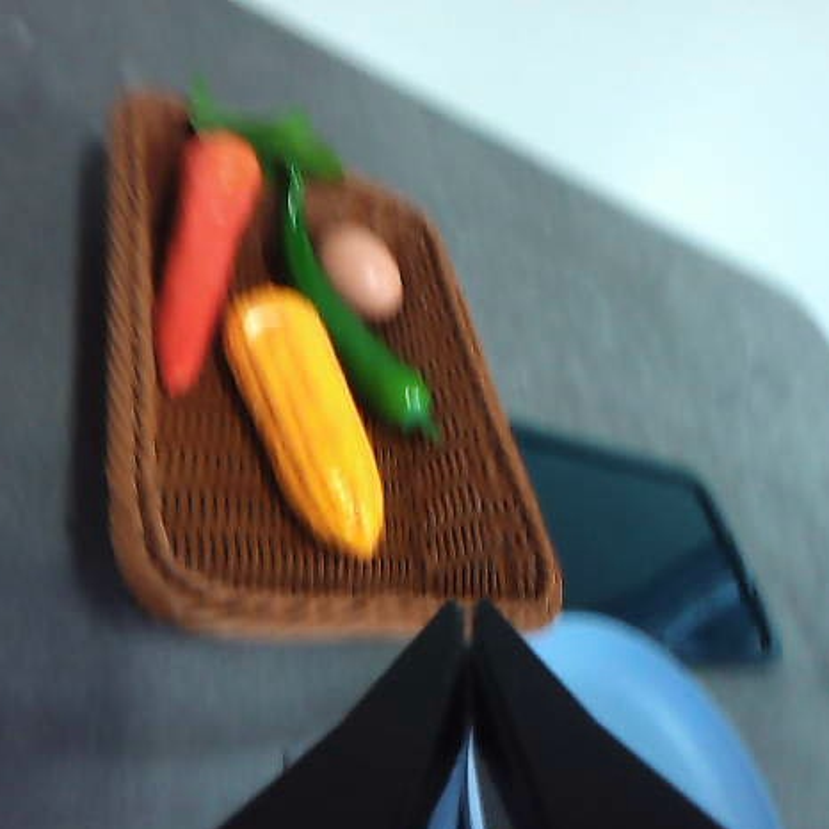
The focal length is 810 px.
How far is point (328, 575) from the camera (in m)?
0.357
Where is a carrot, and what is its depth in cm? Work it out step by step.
Location: (209, 249)
Edge pixels: (166, 258), (234, 270)
Apparent size = √((234 − 166)² + (270 − 258)²) = 69 px
Real size ≈ 3.2 cm
Depth = focal length × real size / apparent size = 810 × 3.2 / 69 = 37.6 cm
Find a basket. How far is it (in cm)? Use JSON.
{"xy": [173, 570], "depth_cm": 25.4}
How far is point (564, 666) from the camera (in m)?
0.414
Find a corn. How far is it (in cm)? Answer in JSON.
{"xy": [305, 422], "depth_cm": 34.6}
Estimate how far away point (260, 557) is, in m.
0.341
